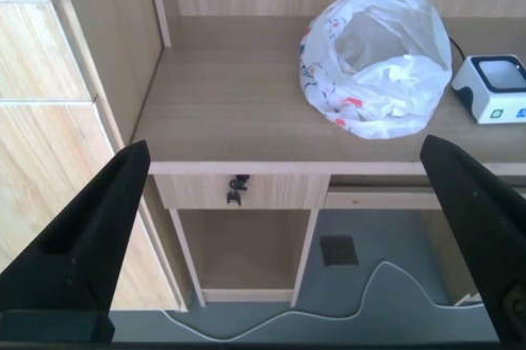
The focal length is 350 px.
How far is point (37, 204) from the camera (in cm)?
60.3
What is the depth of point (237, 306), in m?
1.069
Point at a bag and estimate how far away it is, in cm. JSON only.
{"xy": [375, 43], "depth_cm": 70.0}
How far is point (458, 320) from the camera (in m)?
1.072
